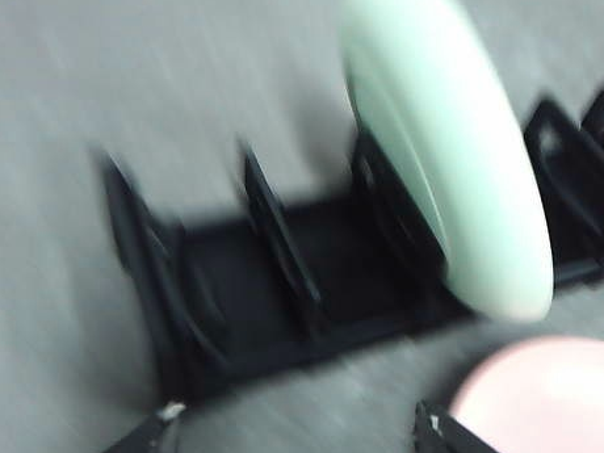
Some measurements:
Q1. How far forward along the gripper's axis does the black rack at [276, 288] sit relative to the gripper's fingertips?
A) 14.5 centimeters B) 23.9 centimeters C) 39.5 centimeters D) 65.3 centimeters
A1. B

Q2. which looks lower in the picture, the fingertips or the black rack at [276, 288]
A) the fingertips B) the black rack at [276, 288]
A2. A

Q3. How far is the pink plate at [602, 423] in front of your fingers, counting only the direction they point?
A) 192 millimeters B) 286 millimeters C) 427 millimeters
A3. A

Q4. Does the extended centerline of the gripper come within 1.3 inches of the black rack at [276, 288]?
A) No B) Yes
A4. A

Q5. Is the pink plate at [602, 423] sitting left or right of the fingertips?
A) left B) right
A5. B

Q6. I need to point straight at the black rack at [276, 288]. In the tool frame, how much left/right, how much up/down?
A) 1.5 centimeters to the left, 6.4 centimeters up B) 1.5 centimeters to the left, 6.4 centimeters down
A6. B

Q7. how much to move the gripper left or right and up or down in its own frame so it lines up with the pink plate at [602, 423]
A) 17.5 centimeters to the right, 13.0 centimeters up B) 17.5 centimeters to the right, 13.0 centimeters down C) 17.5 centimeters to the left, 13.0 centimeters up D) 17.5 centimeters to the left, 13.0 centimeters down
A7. B

